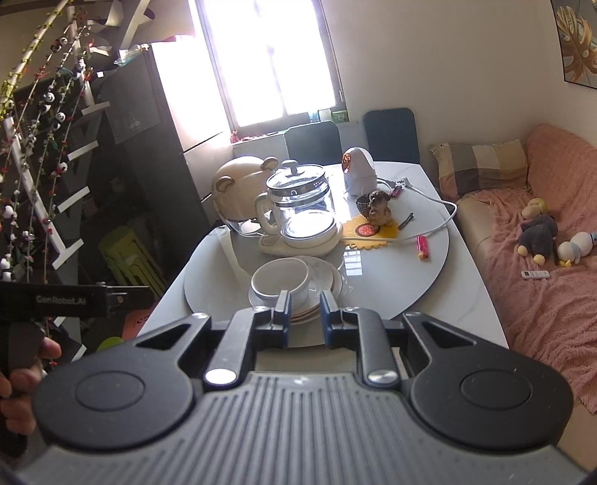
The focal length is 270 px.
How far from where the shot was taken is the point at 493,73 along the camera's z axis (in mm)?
1336

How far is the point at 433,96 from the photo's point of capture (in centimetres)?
156.8

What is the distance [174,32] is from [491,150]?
2.441 metres

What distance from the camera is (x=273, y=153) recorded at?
2.009 m

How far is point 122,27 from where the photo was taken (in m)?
1.260

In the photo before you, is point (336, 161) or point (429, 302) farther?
point (336, 161)

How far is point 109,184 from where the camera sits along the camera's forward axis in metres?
2.026

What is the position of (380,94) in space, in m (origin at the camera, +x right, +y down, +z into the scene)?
(0.532, -0.923, 1.670)

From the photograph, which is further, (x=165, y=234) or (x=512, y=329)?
(x=165, y=234)

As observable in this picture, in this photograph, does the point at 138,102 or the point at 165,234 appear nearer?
the point at 138,102

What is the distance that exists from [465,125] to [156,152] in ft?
6.924

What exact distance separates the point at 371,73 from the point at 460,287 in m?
1.603

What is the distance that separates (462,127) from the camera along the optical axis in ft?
5.264

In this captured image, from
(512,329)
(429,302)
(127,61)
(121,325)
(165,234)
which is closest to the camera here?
(429,302)

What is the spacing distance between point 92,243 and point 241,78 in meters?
1.811

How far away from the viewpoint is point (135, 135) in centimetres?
157.3

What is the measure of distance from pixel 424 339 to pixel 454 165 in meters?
1.851

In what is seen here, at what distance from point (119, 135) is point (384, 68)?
1903 millimetres

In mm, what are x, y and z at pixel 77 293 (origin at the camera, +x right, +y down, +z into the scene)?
(-155, 44, 141)

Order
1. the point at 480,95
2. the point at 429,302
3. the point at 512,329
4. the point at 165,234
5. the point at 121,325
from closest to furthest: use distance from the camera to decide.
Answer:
the point at 429,302
the point at 512,329
the point at 480,95
the point at 121,325
the point at 165,234

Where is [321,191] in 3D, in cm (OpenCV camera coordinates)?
(4.8, -9.3, 65.3)

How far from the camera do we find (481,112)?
1503 mm

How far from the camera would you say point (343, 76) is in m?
1.672
